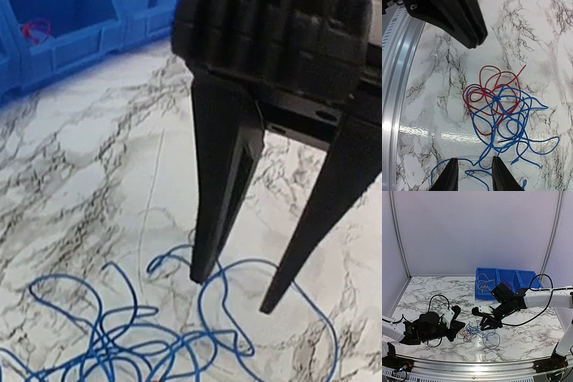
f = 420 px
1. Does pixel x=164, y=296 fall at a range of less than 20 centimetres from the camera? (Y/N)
N
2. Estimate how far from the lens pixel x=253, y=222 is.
32.8 centimetres
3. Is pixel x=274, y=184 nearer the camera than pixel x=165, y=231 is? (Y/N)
N
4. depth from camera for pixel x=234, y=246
30.6 centimetres
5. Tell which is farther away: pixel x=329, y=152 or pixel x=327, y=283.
pixel x=327, y=283
